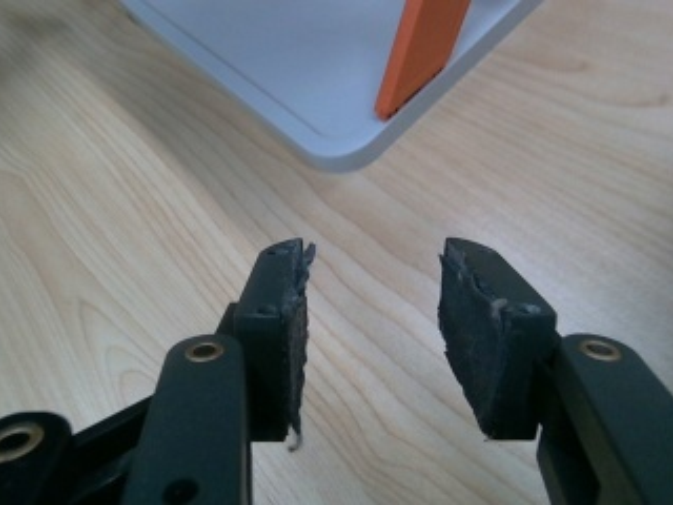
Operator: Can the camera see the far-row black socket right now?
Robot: No.
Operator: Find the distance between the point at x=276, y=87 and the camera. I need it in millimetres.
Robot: 222 mm.
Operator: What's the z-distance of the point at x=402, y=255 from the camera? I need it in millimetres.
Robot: 176 mm.
